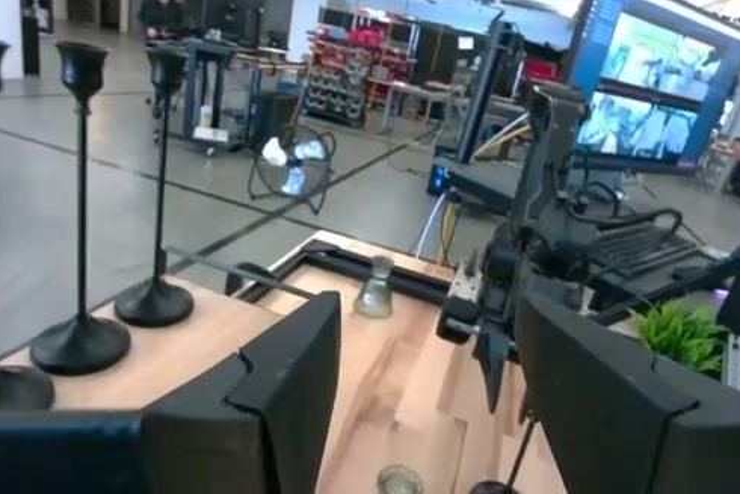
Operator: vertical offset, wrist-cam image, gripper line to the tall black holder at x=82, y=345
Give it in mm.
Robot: Estimate: 147 millimetres down.
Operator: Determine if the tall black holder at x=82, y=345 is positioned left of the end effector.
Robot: yes
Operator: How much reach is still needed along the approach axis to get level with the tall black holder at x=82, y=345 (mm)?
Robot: 206 millimetres from the fingertips.
